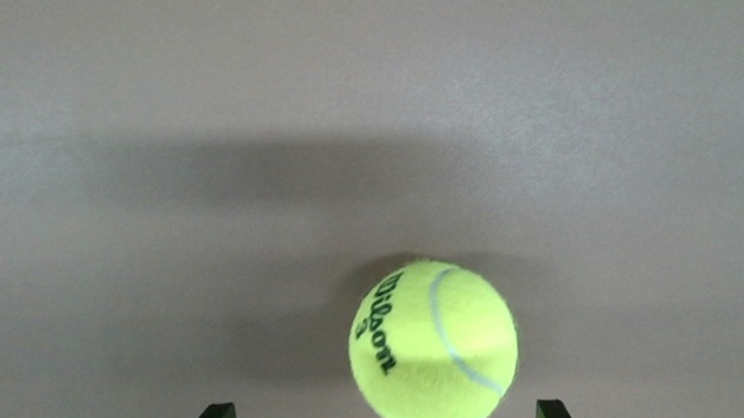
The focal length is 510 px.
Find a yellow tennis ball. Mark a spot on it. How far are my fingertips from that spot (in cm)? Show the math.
Where the fingertips would meet: at (386, 410), depth ≈ 16.4 cm
Yellow tennis ball: at (433, 334), depth ≈ 18.2 cm
Ahead = object depth - fingertip depth = 18.2 - 16.4 = 1.8 cm
Right of the fingertips ≈ 1.6 cm
Down from the fingertips ≈ -2.1 cm
Distance = sqrt(ahead^2 + right^2 + down^2) = sqrt(1.8^2 + 1.6^2 + (-2.1)^2) = 3.2 cm
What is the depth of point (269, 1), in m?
0.22
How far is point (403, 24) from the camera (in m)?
0.22
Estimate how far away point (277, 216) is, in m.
0.23
